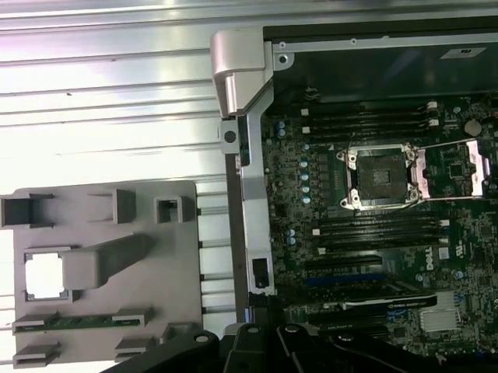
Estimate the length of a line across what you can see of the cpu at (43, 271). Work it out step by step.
Actual size ≈ 5.1 cm
Opposite edges: (42, 253), (46, 298)
Apparent size = √((46 − 42)² + (298 − 253)²) = 45 px
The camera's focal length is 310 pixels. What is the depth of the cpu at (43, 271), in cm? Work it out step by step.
Depth = focal length × actual size / apparent size = 310 × 5.1 / 45 = 35.1 cm
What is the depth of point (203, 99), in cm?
37.9
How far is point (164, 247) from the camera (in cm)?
36.6
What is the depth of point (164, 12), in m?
0.38
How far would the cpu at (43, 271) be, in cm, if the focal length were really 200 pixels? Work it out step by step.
Depth = focal length × actual size / apparent size = 200 × 5.1 / 45 = 22.7 cm
